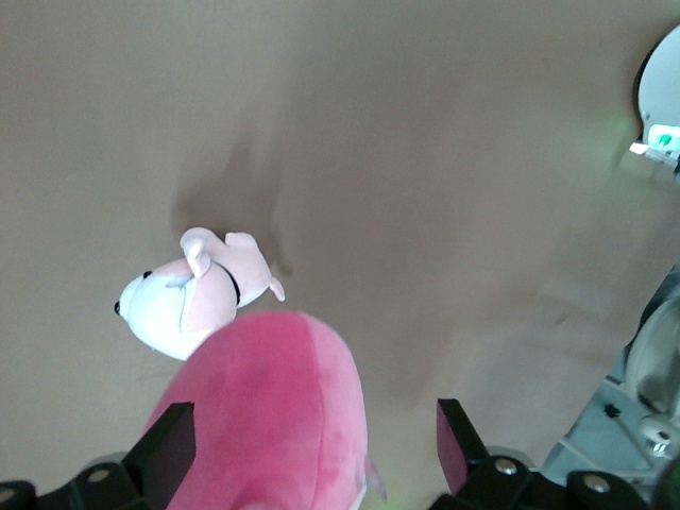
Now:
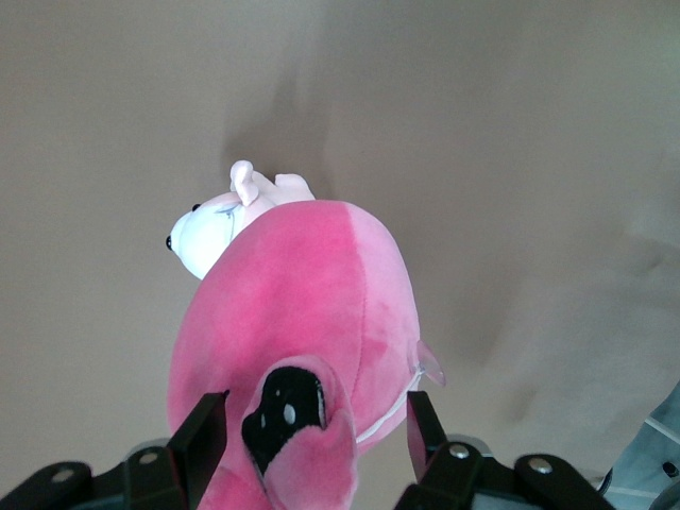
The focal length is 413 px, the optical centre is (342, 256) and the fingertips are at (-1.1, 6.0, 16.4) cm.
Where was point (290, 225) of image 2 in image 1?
[255, 349]
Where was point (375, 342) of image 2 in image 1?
[329, 471]
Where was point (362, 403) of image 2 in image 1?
out of view
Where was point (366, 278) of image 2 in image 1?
[324, 411]
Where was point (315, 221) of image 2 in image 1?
[279, 346]
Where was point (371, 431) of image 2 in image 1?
out of view
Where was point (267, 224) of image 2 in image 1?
[232, 345]
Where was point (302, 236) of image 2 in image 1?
[267, 364]
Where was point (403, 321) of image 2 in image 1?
[353, 443]
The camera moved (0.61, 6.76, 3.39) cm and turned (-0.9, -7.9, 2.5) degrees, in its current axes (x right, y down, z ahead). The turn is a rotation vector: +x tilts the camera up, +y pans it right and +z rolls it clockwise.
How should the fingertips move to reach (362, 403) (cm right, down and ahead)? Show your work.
Match in image 1: out of view, so can't triangulate
Depth by eye ~ 15.0 cm
Right of the camera = (x - centre x) * depth / focal length = (362 - 342) * 15.0 / 413 = 0.7 cm
Down from the camera = (y - centre y) * depth / focal length = (403 - 256) * 15.0 / 413 = 5.3 cm
From the fingertips = (right, down, depth) - fingertips = (0.7, 5.3, 15.0) - (-1.1, 6.0, 16.4) = (1.8, -0.7, -1.4) cm
Is that point where the fingertips would close? yes
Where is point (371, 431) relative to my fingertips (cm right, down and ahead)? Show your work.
Match in image 1: out of view, so can't triangulate
Depth by eye ~ 15.4 cm
Right of the camera = (x - centre x) * depth / focal length = (371 - 342) * 15.4 / 413 = 1.1 cm
Down from the camera = (y - centre y) * depth / focal length = (431 - 256) * 15.4 / 413 = 6.5 cm
From the fingertips = (right, down, depth) - fingertips = (1.1, 6.5, 15.4) - (-1.1, 6.0, 16.4) = (2.2, 0.5, -1.0) cm
Is that point where the fingertips would close? maybe
